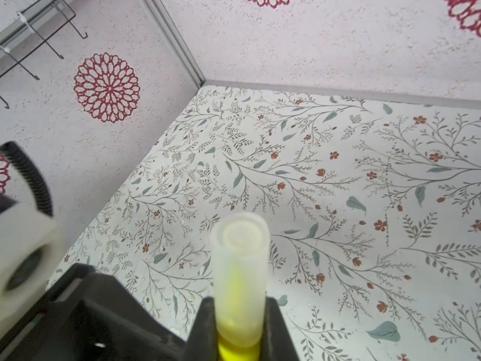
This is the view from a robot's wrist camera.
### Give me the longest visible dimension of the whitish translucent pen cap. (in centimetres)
3.6 cm

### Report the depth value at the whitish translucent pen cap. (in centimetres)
7.0 cm

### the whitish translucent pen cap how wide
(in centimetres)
1.4 cm

